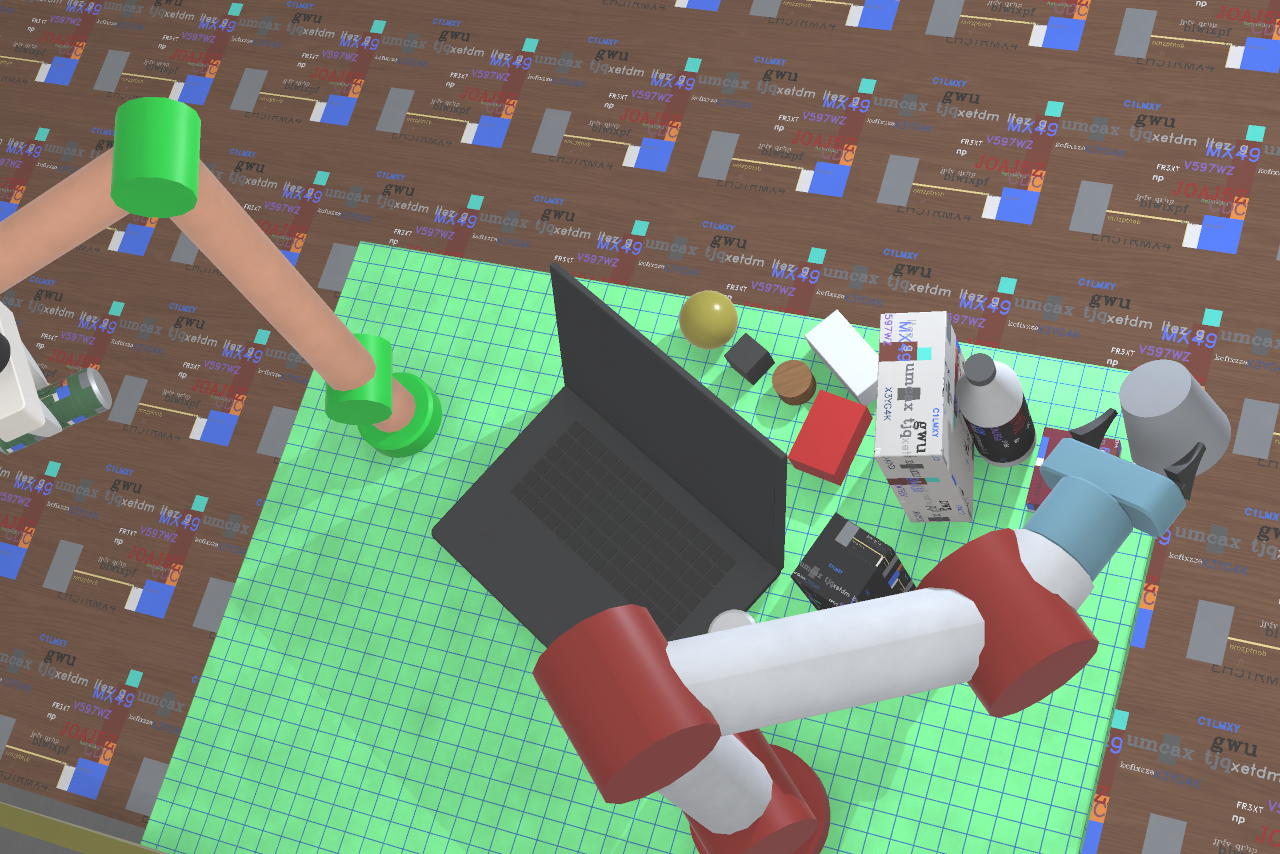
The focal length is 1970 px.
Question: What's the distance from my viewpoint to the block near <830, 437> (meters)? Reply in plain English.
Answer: 2.12 meters.

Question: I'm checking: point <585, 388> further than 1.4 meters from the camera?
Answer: Yes.

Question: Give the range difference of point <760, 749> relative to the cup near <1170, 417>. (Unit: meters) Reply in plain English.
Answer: 0.25 meters behind.

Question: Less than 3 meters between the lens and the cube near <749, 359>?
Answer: Yes.

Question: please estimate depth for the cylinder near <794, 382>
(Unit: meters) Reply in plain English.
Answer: The cylinder near <794, 382> sits about 2.17 meters away.

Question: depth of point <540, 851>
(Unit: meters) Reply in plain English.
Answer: 2.09 meters from the camera.

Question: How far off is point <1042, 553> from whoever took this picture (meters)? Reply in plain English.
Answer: It's 1.65 meters away.

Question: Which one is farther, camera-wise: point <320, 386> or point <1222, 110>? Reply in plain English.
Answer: Point <1222, 110> is deeper.

